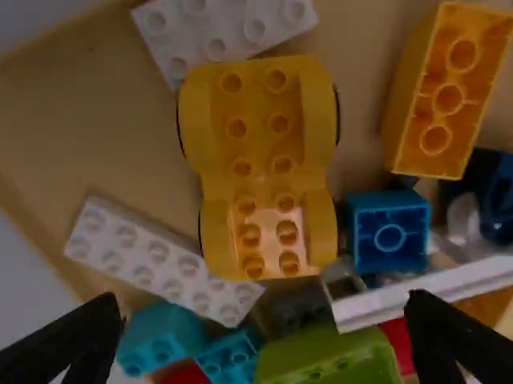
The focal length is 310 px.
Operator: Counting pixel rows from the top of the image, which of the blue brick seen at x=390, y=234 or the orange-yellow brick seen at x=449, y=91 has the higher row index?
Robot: the blue brick
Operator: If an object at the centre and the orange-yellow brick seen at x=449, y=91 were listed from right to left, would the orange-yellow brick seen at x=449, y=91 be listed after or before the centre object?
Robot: before
